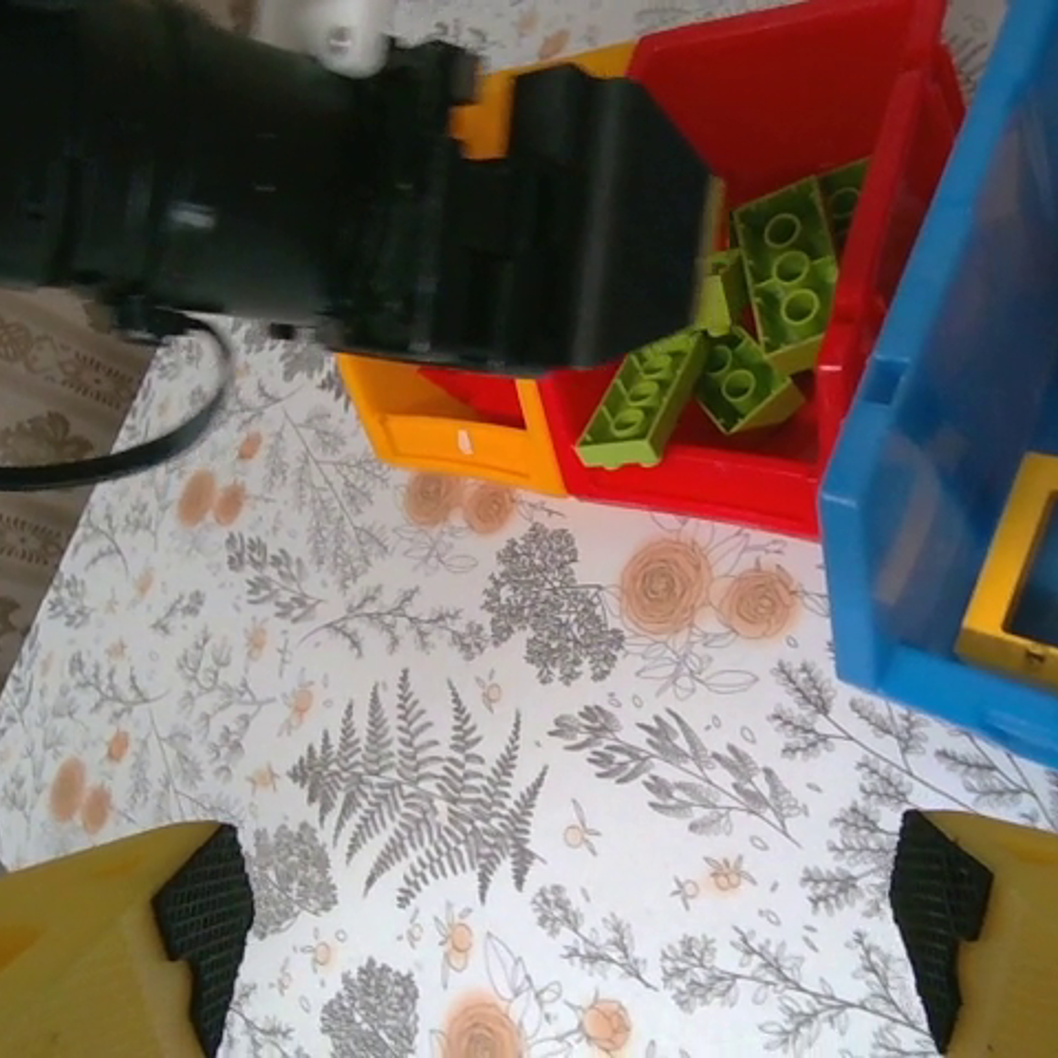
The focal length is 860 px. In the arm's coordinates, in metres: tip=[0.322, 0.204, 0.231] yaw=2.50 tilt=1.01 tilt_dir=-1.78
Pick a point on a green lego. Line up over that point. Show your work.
Green lego: at (653, 384)
Where the gripper would land: (964, 893)
Gap right in the picture ≈ -0.064 m
Gap up in the picture ≈ 0.177 m
Picture right, in the arm's axes = (cos(yaw), sin(yaw)) = (cos(2.50), sin(2.50)) = (-0.801, 0.598)
Picture up, in the arm's axes = (-sin(yaw), cos(yaw)) = (-0.598, -0.801)
Move = gap right × picture right + gap up × picture up = -0.064 × (-0.801, 0.598) + 0.177 × (-0.598, -0.801) = (-0.055, -0.180) m
Target = tip + move = (0.322, 0.204) + (-0.055, -0.180) = (0.267, 0.024) m
Length of the move = √((-0.055)² + (-0.180)²) = 0.188 m
Already lined up (within 0.02 m)? 0.188 ≥ 0.02, so no
